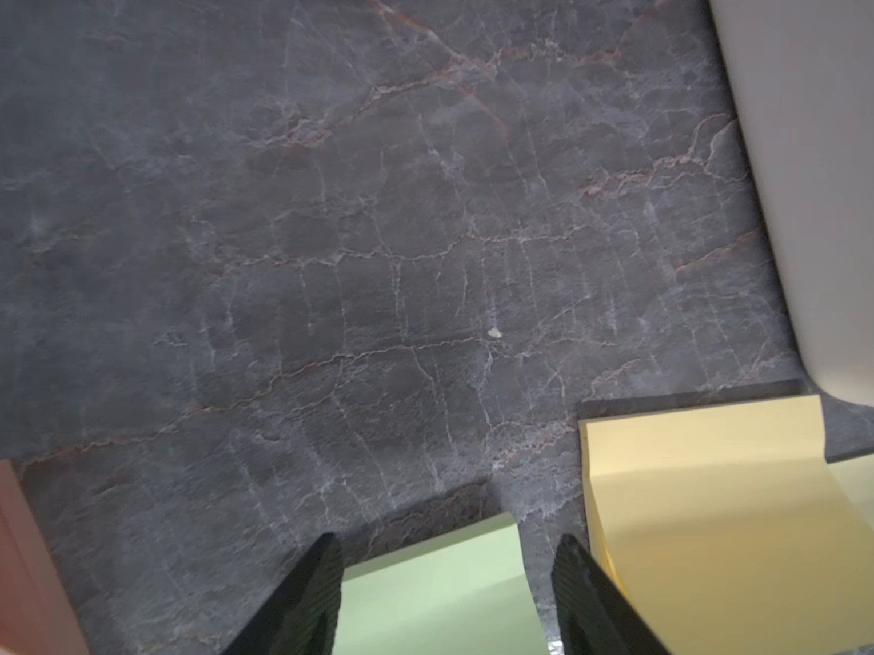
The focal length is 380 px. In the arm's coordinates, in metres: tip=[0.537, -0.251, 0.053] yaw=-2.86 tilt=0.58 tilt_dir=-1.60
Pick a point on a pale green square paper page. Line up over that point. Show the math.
Pale green square paper page: at (439, 622)
Where the gripper would land: (422, 509)
Offset right in the picture ≈ 0.004 m
Offset up in the picture ≈ -0.031 m
Picture right, in the arm's axes = (cos(yaw), sin(yaw)) = (cos(-2.86), sin(-2.86)) = (-0.961, -0.278)
Picture up, in the arm's axes = (-sin(yaw), cos(yaw)) = (0.278, -0.961)
Move = offset right · picture right + offset up · picture up = 0.004 · (-0.961, -0.278) + (-0.031) · (0.278, -0.961) = (-0.012, 0.029) m
Goal = tip + move = (0.537, -0.251) + (-0.012, 0.029) = (0.525, -0.222) m
Distance to move = √((-0.012)² + 0.029²) = 0.031 m
Lined up to begin with (within 0.02 m)? 0.031 ≥ 0.02, so no
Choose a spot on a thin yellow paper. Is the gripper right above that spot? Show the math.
Thin yellow paper: at (762, 579)
Where the gripper would land: (422, 509)
Offset right in the picture ≈ 0.107 m
Offset up in the picture ≈ -0.020 m
Picture right, in the arm's axes = (cos(yaw), sin(yaw)) = (cos(-2.86), sin(-2.86)) = (-0.961, -0.278)
Picture up, in the arm's axes = (-sin(yaw), cos(yaw)) = (0.278, -0.961)
Move = offset right · picture right + offset up · picture up = 0.107 · (-0.961, -0.278) + (-0.020) · (0.278, -0.961) = (-0.108, -0.011) m
Goal = tip + move = (0.537, -0.251) + (-0.108, -0.011) = (0.429, -0.262) m
Distance to move = √((-0.108)² + (-0.011)²) = 0.109 m
Lined up (within 0.02 m)? 0.109 ≥ 0.02, so no
